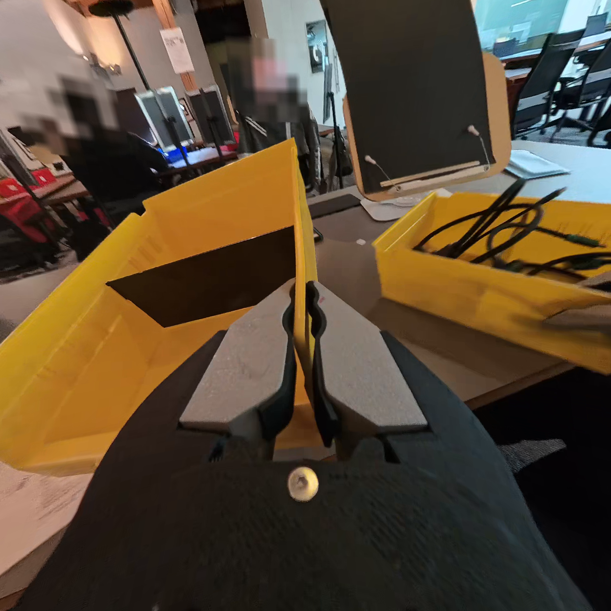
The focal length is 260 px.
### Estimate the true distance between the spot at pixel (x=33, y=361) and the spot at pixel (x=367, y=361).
22.5 centimeters.

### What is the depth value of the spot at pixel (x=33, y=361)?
17.4 centimeters.

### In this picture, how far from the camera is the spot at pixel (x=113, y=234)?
26.4 centimeters.

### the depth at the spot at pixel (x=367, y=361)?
8.3 centimeters.

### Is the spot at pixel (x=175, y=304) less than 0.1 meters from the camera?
No.

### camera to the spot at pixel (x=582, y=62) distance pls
328.4 centimeters.

